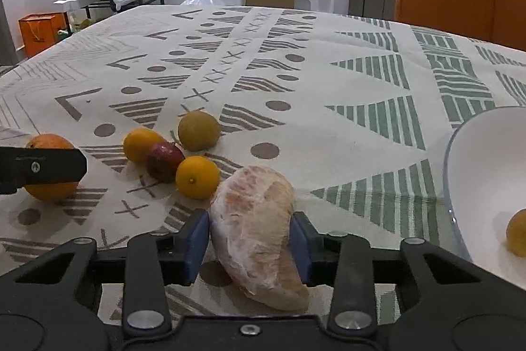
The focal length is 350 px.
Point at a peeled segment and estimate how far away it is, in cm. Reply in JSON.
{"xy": [252, 206], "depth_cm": 13.1}
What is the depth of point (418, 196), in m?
0.188
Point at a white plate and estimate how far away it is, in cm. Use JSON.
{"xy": [512, 159], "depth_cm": 18.6}
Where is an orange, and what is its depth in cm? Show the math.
Position in the image: (199, 178)
Edge pixels: (187, 196), (207, 158)
Span in the image = √((207 − 187)² + (196 − 158)²) = 43 px
Physical span ≈ 2.4 cm
Distance from the camera = focal length × physical span / span in the image = 350 × 2.4 / 43 = 19.5 cm
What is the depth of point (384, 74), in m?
0.308
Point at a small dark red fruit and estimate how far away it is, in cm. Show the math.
Position in the image: (164, 157)
Edge pixels: (154, 178), (172, 143)
Span in the image = √((172 − 154)² + (178 − 143)²) = 39 px
Physical span ≈ 2.4 cm
Distance from the camera = focal length × physical span / span in the image = 350 × 2.4 / 39 = 21.5 cm
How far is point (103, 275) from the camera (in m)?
0.083
